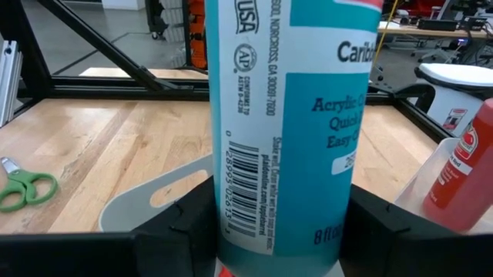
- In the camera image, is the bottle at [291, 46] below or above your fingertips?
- above
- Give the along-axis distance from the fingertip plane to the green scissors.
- roughly 16.6 cm
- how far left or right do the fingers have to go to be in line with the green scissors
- left: 28.5 cm
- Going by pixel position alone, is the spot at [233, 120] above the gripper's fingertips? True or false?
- true
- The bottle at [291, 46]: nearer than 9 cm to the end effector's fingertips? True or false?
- true
